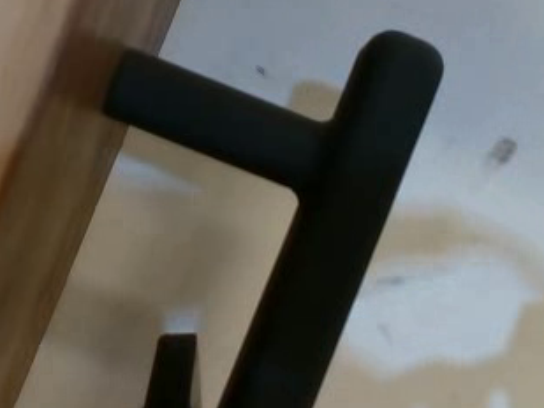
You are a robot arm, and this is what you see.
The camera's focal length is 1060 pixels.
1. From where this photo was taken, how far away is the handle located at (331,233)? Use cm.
17.0 cm.
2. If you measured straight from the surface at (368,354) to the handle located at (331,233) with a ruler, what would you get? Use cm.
9.2 cm.
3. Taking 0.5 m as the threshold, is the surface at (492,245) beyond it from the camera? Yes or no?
No.
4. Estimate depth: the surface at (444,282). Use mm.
257 mm.
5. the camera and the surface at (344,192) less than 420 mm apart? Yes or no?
Yes.
